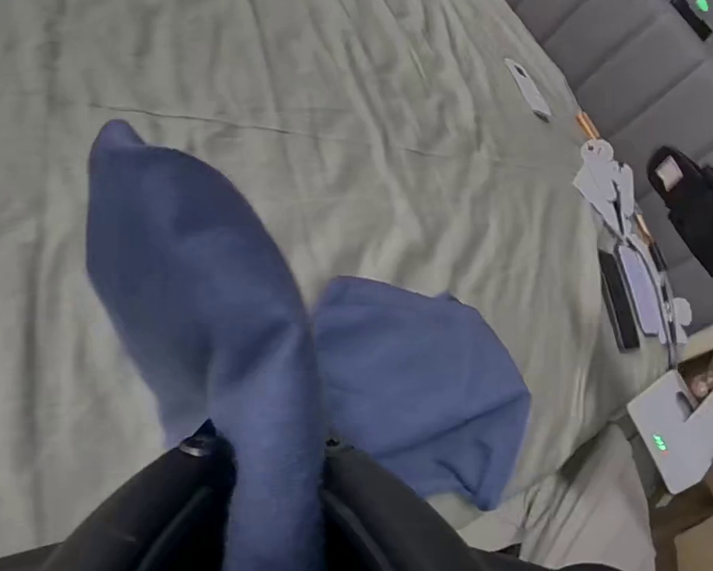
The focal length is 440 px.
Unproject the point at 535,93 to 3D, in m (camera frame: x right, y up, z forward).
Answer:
(0.371, 0.363, 0.789)

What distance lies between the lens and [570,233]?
25.12 inches

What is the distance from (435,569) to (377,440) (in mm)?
254

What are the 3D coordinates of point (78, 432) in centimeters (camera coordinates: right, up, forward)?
(-15.5, -9.1, 21.4)

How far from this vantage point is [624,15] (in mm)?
804

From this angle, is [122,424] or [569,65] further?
[569,65]

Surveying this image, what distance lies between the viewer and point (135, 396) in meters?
0.241

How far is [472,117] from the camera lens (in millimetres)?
613

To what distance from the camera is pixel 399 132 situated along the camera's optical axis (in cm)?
49.4

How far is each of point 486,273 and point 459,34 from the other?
21.04 inches

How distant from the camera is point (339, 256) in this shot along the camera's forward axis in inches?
14.56

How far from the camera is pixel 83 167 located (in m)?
0.269

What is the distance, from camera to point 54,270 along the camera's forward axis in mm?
236

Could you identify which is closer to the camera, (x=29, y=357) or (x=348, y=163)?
(x=29, y=357)

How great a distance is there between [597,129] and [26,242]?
43.46 inches

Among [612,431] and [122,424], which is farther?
[612,431]

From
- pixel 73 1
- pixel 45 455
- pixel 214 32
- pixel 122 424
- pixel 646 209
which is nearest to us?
pixel 45 455

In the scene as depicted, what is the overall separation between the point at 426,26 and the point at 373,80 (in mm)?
284

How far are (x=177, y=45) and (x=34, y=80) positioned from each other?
15.1 centimetres

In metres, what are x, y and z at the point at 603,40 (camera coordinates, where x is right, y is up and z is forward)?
(0.624, 0.547, 0.862)

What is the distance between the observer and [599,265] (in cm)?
64.1

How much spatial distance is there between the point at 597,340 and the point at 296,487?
59.8cm

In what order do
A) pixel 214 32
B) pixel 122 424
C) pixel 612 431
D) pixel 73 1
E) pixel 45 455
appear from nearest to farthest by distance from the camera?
pixel 45 455, pixel 122 424, pixel 73 1, pixel 214 32, pixel 612 431
